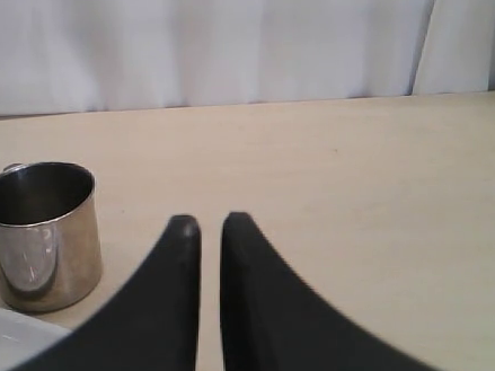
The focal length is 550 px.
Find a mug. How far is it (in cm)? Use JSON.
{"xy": [36, 209], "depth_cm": 44.1}
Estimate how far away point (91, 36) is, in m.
0.678
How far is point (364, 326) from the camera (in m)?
0.387
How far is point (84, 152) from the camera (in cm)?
62.2
